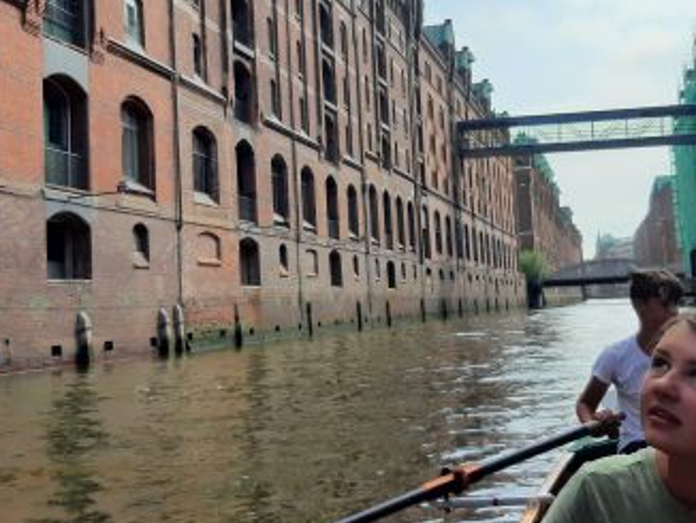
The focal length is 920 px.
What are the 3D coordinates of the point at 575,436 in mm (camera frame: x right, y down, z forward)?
(1284, 984, 5228)

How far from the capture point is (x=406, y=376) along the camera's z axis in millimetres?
15655

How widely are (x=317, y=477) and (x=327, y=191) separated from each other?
111ft

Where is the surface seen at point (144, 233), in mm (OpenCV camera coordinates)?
(-5466, -764, 24972)

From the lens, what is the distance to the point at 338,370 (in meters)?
17.5

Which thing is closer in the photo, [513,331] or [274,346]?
[274,346]

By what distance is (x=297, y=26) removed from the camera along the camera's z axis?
3797cm

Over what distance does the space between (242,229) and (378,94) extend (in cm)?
2126

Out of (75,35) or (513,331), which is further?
(513,331)

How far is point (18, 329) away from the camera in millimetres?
19260

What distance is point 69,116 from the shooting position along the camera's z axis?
22888 mm

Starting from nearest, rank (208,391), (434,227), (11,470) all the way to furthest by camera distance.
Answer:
(11,470)
(208,391)
(434,227)

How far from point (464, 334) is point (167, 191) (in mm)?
11604

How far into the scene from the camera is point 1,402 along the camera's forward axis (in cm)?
1361

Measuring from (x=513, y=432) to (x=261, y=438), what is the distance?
2524mm

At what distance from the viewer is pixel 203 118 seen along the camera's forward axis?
28874mm

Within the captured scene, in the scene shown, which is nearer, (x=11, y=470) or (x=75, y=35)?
(x=11, y=470)

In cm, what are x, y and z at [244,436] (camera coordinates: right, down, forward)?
(-106, 179, 963)

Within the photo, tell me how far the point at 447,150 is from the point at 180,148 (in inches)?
1565

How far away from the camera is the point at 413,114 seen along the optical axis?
2233 inches

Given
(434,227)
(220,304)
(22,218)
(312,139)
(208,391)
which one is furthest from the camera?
(434,227)

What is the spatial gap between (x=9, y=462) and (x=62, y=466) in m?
0.65

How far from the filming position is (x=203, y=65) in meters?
29.6
